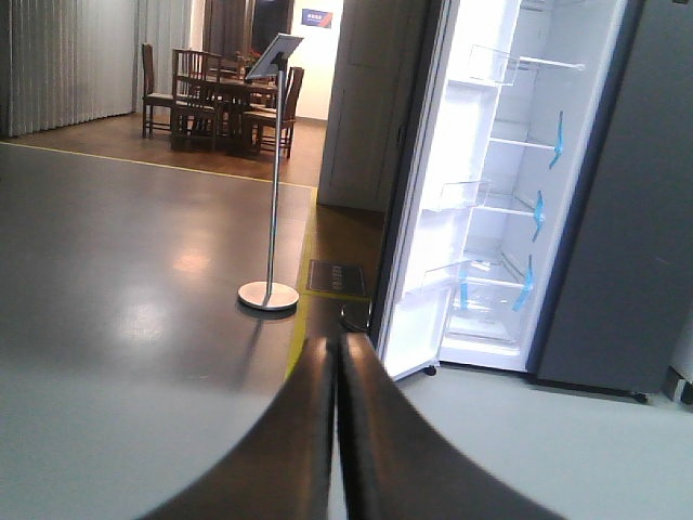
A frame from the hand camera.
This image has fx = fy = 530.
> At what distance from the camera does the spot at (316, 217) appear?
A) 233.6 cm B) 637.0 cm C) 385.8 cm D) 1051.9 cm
C
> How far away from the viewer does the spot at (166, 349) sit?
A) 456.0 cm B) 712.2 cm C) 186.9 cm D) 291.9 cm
C
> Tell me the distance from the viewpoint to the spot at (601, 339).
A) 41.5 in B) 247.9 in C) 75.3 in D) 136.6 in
C
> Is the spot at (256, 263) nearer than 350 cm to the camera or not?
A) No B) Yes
B
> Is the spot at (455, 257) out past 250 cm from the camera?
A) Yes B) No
B
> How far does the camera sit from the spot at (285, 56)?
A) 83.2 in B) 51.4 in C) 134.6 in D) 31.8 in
A
